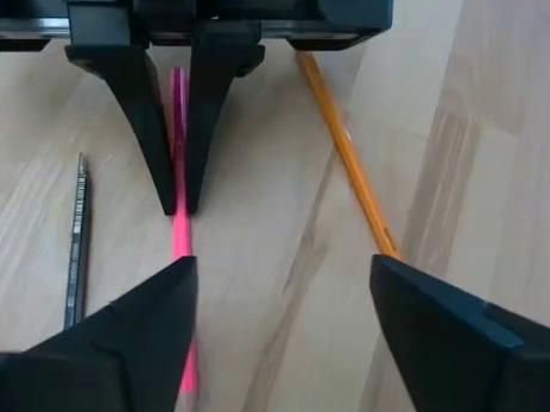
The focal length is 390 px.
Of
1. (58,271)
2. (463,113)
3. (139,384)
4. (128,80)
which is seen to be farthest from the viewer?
(463,113)

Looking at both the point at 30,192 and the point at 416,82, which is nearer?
the point at 30,192

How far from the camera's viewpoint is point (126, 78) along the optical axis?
14.6 centimetres

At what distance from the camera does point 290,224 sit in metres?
0.19

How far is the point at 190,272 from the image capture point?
94 mm

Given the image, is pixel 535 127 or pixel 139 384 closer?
pixel 139 384

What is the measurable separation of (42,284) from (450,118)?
0.22m

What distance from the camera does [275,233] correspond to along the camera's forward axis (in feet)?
0.61

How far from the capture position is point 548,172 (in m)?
0.21

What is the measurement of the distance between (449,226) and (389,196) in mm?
33

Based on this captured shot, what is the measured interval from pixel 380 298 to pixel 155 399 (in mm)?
60

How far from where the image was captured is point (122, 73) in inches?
5.65

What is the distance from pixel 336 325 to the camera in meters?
0.18

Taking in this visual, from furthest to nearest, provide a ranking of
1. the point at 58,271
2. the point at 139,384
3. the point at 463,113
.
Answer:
the point at 463,113, the point at 58,271, the point at 139,384

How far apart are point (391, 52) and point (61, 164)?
0.19 m

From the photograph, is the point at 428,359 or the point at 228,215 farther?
the point at 228,215

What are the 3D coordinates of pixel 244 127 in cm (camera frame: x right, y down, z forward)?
(-1.7, -4.1, 20.2)

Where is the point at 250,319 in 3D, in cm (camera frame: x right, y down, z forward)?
(-1.1, 5.1, 17.2)

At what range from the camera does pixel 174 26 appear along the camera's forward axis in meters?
0.15

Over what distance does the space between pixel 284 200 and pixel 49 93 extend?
0.14 metres

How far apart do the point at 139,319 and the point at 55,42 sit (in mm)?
205

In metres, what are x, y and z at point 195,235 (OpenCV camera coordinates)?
(-0.038, 0.014, 0.181)

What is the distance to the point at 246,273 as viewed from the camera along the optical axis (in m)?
0.18
